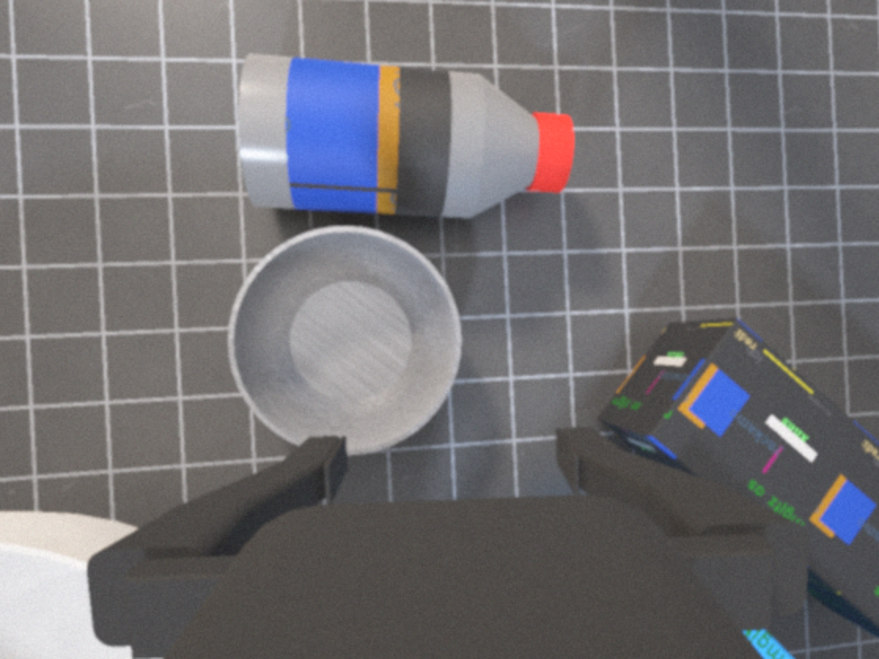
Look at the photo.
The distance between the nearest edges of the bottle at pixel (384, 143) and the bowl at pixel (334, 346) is 8 millimeters.
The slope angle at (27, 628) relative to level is 0°.
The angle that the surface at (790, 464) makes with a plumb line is 90°.
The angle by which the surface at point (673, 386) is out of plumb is 0°.
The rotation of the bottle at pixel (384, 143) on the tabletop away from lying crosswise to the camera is 1°.
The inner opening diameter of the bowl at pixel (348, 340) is 81 millimeters.
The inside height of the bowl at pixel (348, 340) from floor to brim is 32 millimeters.
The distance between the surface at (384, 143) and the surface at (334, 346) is 88 millimeters.
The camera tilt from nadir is 6°.
